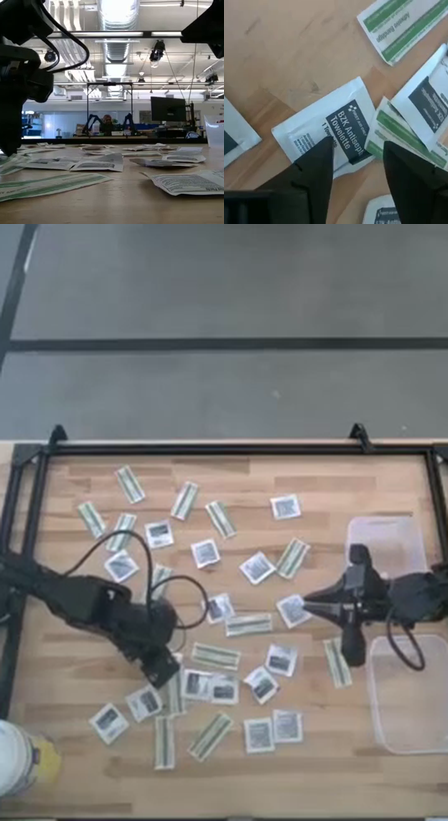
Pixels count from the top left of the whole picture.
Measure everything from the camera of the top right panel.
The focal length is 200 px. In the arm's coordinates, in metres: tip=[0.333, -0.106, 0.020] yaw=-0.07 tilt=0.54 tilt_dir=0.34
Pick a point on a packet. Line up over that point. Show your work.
Packet: pixel (328, 124)
Where the gripper would land: (349, 144)
Offset right in the image: about -0.013 m
Offset up in the image: about 0.013 m
Image right, in the arm's axes = (cos(yaw), sin(yaw)) = (cos(-0.07), sin(-0.07)) = (0.998, -0.070)
Image up, in the arm's axes = (-sin(yaw), cos(yaw)) = (0.070, 0.998)
Move = offset right * image right + offset up * image up = -0.013 * (0.998, -0.070) + 0.013 * (0.070, 0.998) = (-0.012, 0.014) m
New position = tip + move = (0.333, -0.106) + (-0.012, 0.014) = (0.321, -0.092) m
Distance to move = sqrt((-0.012)^2 + 0.014^2) = 0.018 m
Lined up already (within 0.02 m)? 0.018 < 0.02, so yes
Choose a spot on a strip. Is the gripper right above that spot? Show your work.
Strip: pixel (400, 22)
Where the gripper would land: (349, 144)
Offset right in the image: about 0.032 m
Offset up in the image: about 0.070 m
Image right, in the arm's axes = (cos(yaw), sin(yaw)) = (cos(-0.07), sin(-0.07)) = (0.998, -0.070)
Image up, in the arm's axes = (-sin(yaw), cos(yaw)) = (0.070, 0.998)
Move = offset right * image right + offset up * image up = 0.032 * (0.998, -0.070) + 0.070 * (0.070, 0.998) = (0.037, 0.068) m
New position = tip + move = (0.333, -0.106) + (0.037, 0.068) = (0.370, -0.038) m
Distance to move = sqrt(0.037^2 + 0.068^2) = 0.077 m
Lined up (within 0.02 m)? 0.077 >= 0.02, so no
